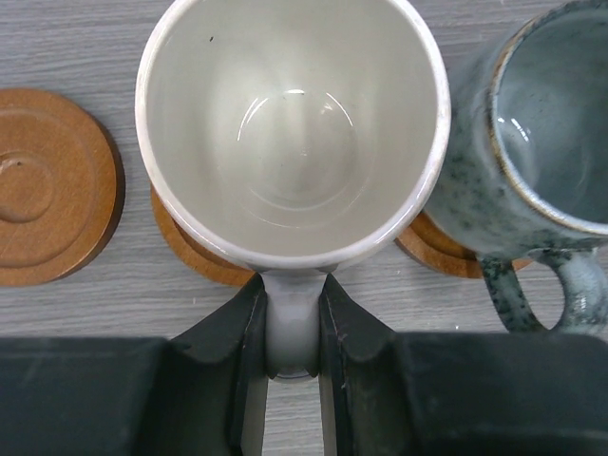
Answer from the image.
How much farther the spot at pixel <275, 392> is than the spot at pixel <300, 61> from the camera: 7.1cm.
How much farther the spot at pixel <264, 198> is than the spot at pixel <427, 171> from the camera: 6.1cm.
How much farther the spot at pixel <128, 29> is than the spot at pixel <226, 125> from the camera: 7.1cm.
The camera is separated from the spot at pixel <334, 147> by 16.0cm.
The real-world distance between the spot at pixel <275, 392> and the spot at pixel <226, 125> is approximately 14.8cm.
